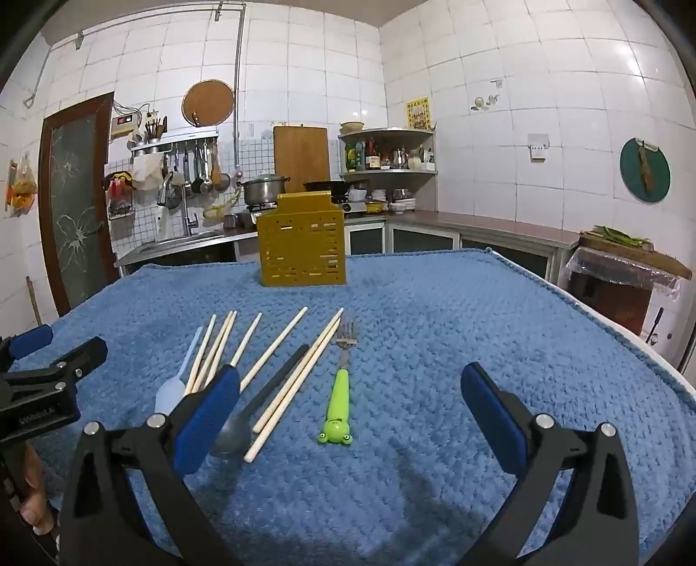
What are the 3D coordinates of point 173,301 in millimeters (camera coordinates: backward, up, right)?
(-410, -28, -317)

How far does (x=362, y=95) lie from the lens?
1888 millimetres

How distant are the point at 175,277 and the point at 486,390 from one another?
2.210ft

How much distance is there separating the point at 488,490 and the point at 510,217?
1718 mm

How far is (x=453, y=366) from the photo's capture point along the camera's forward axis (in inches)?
9.37

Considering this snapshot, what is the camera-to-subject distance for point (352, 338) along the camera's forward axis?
29.7 cm

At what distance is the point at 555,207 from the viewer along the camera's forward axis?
115.5 centimetres

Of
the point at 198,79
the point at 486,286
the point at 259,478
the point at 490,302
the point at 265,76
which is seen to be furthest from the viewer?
the point at 265,76

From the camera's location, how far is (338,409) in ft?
0.602

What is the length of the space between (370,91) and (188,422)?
2.576 m

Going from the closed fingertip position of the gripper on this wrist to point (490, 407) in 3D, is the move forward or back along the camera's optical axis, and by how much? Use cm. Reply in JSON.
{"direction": "back", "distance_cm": 5.2}

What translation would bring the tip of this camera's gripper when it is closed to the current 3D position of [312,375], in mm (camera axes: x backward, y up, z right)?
(-110, -47, -34)

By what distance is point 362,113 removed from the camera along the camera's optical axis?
6.357ft

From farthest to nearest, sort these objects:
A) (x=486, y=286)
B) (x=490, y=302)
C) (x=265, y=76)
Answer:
(x=265, y=76) > (x=486, y=286) > (x=490, y=302)

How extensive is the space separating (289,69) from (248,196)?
1.155 m

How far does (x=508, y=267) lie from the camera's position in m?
0.534

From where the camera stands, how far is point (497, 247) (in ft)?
3.432

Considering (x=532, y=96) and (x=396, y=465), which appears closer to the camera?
(x=396, y=465)

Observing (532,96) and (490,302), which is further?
(532,96)

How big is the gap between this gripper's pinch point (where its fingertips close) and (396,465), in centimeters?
8.6

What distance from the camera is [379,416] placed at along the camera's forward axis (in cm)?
18.7

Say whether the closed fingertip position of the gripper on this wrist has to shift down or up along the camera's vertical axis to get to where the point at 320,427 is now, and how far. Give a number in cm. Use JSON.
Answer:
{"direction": "down", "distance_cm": 6.8}

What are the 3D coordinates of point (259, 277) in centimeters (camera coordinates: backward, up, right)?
(-52.9, 1.9, -18.3)

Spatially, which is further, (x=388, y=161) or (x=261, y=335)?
(x=388, y=161)

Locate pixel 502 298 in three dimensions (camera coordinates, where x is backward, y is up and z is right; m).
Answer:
(-0.383, -0.019, 0.249)

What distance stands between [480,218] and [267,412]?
64.05 inches

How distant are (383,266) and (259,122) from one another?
5.317 feet
